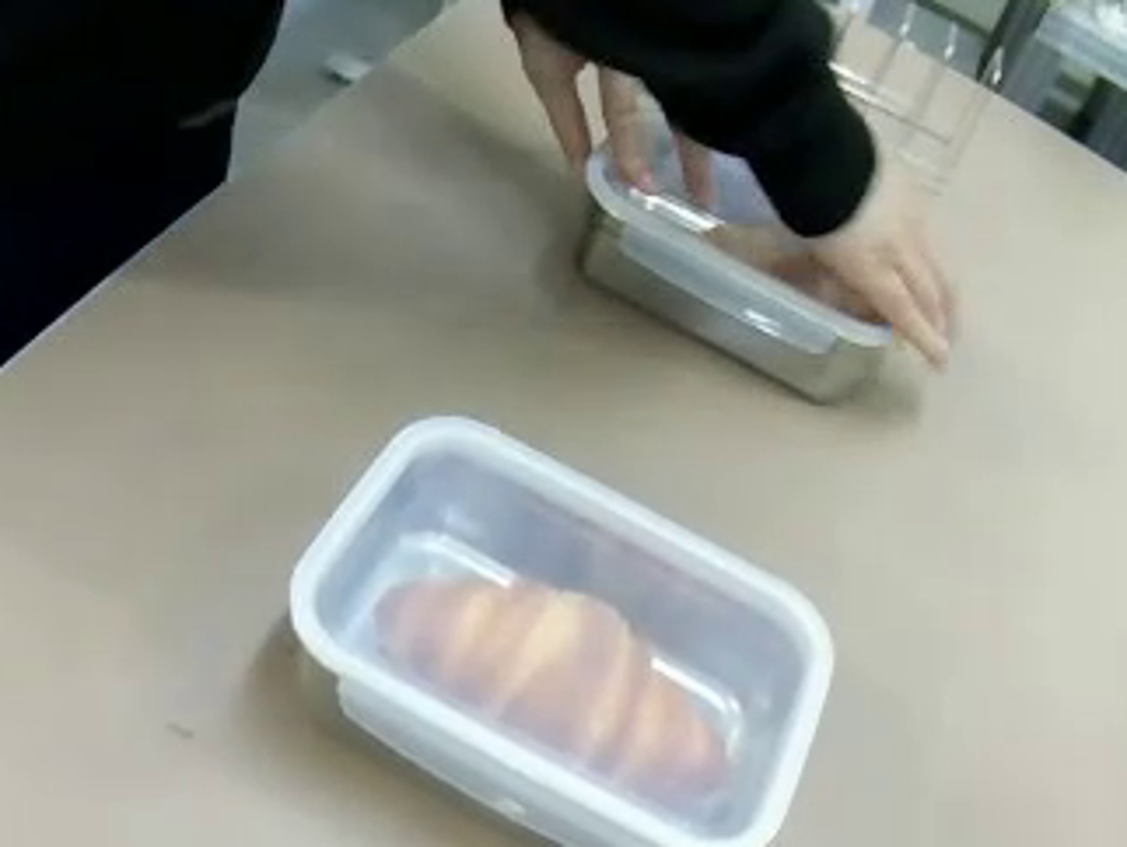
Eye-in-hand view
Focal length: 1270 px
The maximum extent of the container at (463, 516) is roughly 19.4 cm.
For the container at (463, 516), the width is 12.9 cm.
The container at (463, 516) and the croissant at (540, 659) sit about 7.4 cm from each other.
